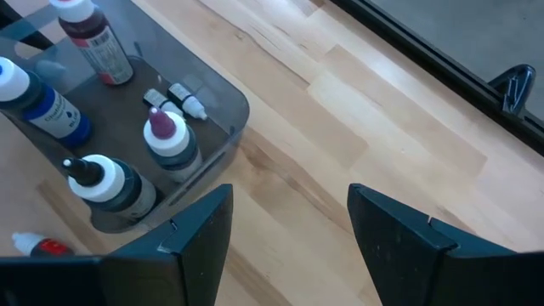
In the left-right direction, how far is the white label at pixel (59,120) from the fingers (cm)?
I'd say 18.8 cm left.
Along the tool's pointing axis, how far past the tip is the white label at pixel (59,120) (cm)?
The white label at pixel (59,120) is 12.9 cm ahead.
